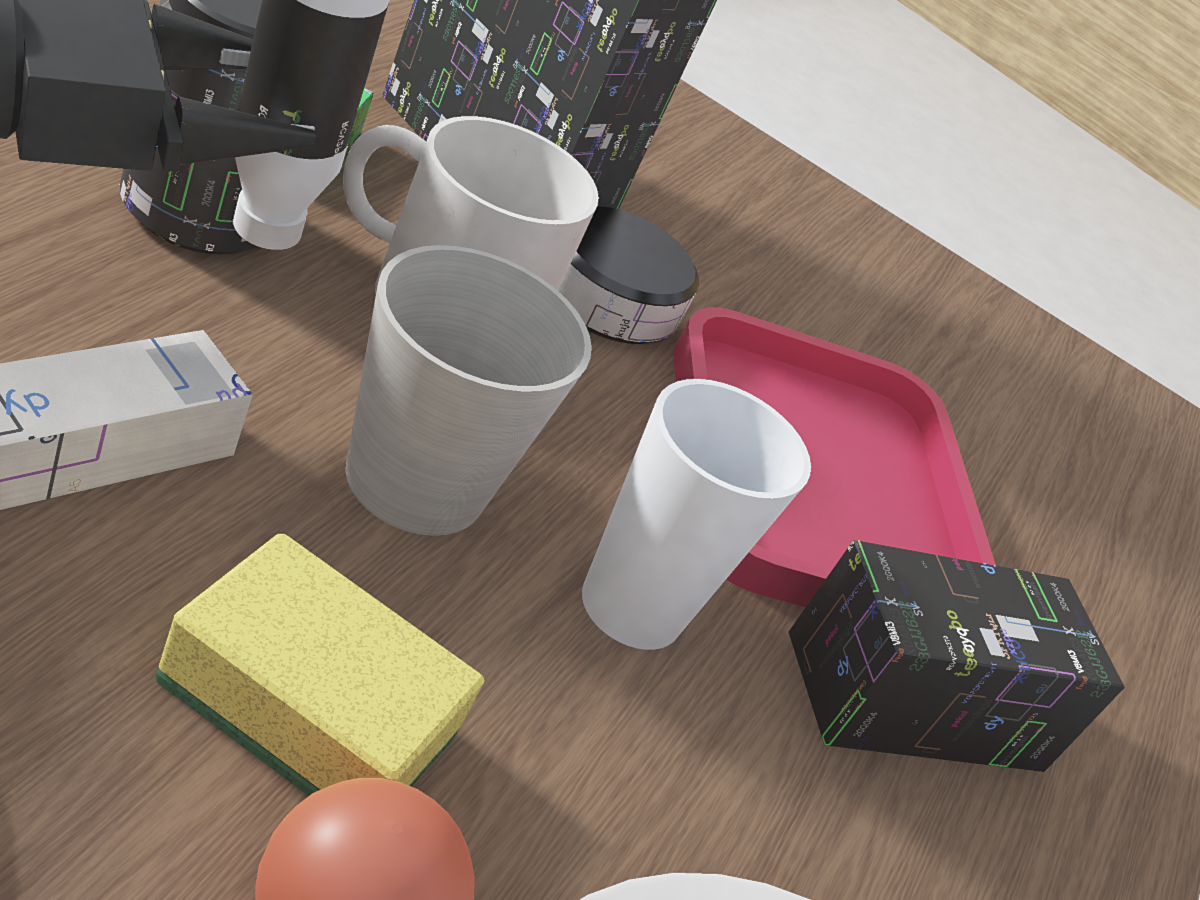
I want the depth gap: how far behind the cup @ <445, 415> is the spot at <547, 274>? 0.135 metres
What's the camera depth reading for the spot at <978, 543>? 0.746 metres
Checking: how far is the bottle @ <307, 89> from my camera right now? 0.577 metres
Give me the difference in range between the can @ <629, 278> and the box @ <950, 659>, the first being farther. 0.179 metres
Order the spot at <305, 686> and the spot at <825, 707> by distance to the camera: which is closest? The spot at <305, 686>
From where the camera stands, is the spot at <449, 95> or the spot at <962, 189> closer? The spot at <449, 95>
Straight-line distance, the spot at <825, 707> to the bottle @ <307, 89>? 0.334 metres
